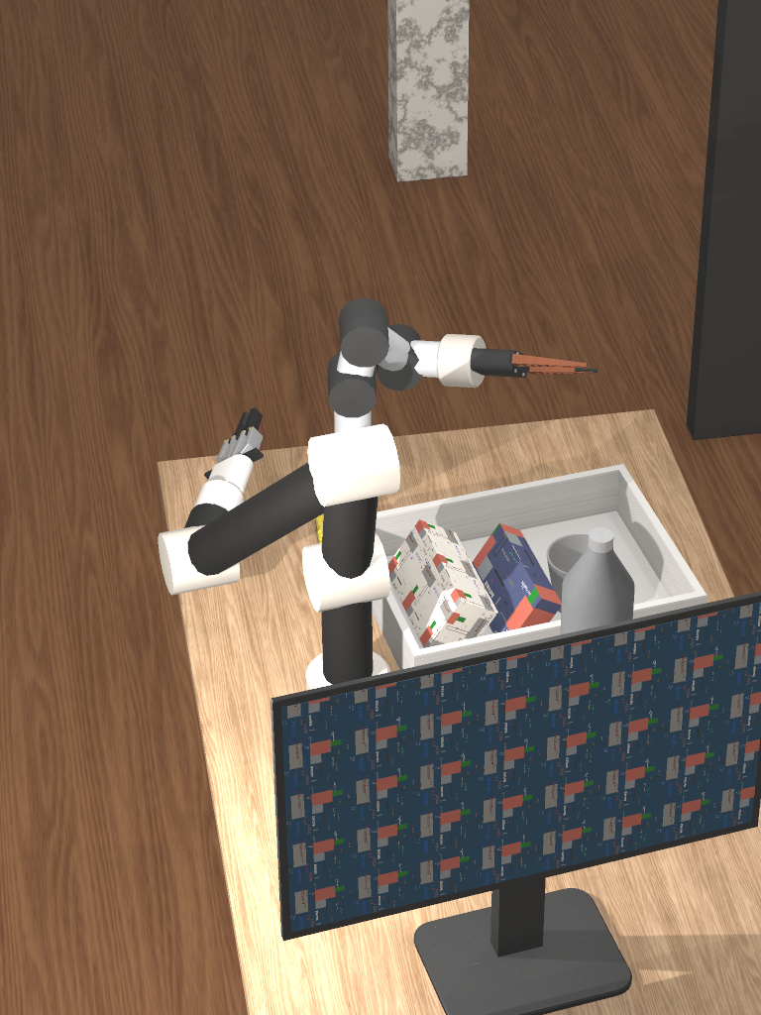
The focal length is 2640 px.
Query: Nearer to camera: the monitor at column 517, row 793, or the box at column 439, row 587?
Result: the monitor
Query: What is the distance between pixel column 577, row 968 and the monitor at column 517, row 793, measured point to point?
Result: about 0.27 m
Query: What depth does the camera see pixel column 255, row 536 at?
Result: about 3.31 m
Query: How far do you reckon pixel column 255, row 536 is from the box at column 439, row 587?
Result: about 0.27 m
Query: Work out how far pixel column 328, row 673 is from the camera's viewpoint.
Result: about 3.36 m
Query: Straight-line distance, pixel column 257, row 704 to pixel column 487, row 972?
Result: about 0.55 m
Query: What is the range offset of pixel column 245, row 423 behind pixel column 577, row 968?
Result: about 0.64 m
